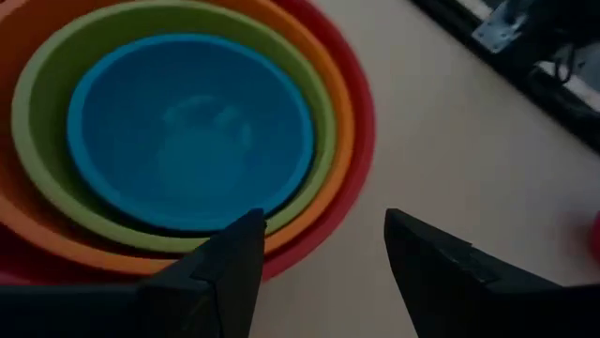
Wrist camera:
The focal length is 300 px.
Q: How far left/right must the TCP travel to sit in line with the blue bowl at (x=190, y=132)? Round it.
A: left 10 cm
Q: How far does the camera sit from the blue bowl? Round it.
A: 25 cm
